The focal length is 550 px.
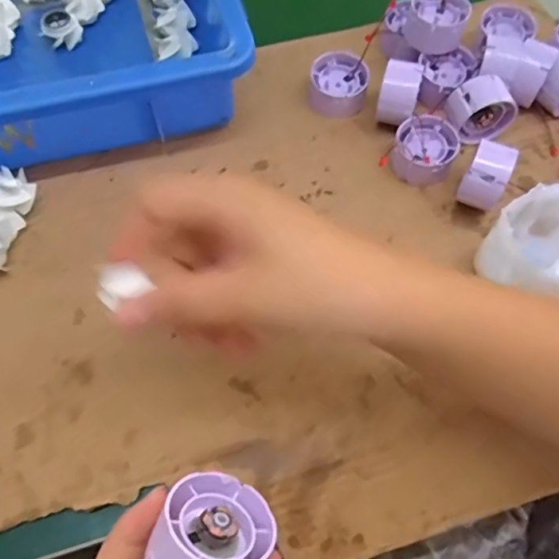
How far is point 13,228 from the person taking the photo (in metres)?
0.38

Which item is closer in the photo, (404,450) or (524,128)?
(404,450)

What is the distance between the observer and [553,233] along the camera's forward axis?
1.227 feet

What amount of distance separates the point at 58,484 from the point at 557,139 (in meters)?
0.43

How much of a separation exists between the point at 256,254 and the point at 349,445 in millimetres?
167

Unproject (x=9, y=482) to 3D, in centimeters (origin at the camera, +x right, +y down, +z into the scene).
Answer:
(-15.7, 11.8, 32.2)

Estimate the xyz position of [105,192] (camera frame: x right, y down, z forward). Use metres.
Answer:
(-0.129, -0.064, 0.408)

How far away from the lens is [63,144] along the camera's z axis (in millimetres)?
387

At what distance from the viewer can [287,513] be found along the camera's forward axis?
1.066 ft

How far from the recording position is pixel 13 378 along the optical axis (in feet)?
1.15

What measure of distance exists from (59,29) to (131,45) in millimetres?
57

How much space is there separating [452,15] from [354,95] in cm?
10.2

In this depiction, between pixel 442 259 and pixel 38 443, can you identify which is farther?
pixel 442 259

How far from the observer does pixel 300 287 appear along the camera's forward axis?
0.742 ft

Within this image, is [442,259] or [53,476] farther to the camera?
[442,259]

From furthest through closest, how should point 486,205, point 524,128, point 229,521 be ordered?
point 524,128 > point 486,205 > point 229,521

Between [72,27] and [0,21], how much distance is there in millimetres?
61

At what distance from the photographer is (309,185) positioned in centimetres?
41.4

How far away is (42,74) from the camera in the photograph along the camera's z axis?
45.8 centimetres

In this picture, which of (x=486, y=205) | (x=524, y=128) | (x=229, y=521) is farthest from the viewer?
(x=524, y=128)

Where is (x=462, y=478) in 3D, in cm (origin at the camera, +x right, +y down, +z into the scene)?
(11.3, 12.3, 33.9)

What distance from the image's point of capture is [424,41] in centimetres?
43.3
